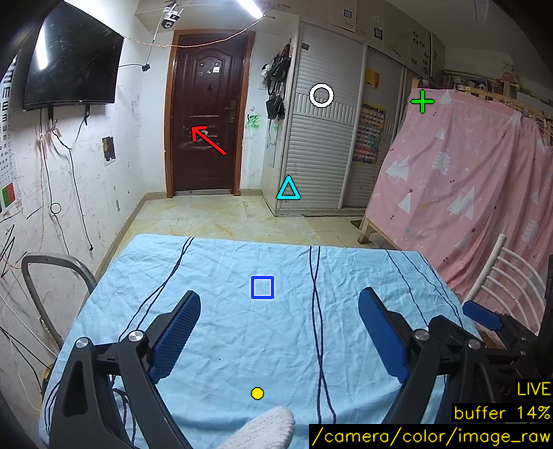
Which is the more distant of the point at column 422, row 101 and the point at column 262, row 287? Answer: the point at column 422, row 101
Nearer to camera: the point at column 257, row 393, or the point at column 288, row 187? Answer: the point at column 257, row 393
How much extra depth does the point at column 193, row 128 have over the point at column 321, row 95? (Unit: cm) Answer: 44 cm
